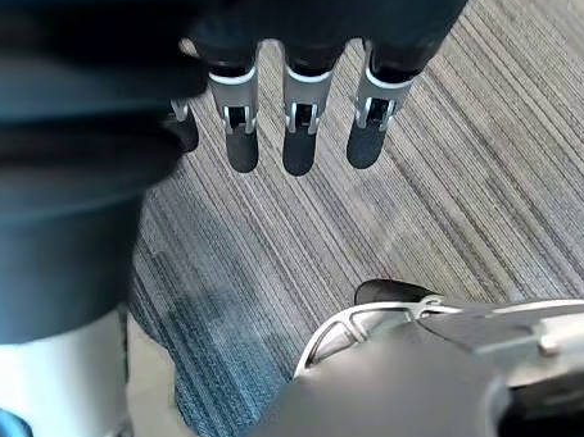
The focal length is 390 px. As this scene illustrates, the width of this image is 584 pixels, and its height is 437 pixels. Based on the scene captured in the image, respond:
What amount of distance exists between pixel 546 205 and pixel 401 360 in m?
0.485

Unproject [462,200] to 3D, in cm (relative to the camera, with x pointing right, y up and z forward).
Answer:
(22.7, 2.2, 53.5)

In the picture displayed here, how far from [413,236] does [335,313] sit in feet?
0.494

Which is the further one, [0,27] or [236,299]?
[236,299]

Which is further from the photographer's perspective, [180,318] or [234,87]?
[180,318]

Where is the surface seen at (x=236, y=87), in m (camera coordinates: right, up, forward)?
(-0.020, 0.047, 0.144)

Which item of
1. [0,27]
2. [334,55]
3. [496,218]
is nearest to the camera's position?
[0,27]

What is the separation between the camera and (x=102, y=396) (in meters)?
0.064

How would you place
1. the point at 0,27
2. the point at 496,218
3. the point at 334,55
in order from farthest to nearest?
the point at 496,218 → the point at 334,55 → the point at 0,27

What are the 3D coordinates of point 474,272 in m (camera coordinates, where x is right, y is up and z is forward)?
(0.240, -0.072, 0.520)

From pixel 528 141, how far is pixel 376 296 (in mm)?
282

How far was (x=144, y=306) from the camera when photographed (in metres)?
0.578

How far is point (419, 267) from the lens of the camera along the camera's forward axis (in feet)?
1.743

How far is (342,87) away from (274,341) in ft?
1.253

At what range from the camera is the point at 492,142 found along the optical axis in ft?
1.771

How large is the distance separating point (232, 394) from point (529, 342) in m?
0.496

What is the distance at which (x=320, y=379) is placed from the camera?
147mm

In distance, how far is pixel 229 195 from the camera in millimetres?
590

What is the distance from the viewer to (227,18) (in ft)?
0.225

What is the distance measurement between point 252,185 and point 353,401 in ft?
1.600

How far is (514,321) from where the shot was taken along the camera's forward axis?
0.518 feet

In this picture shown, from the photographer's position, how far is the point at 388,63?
4.95 inches

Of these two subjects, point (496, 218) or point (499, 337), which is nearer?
point (499, 337)
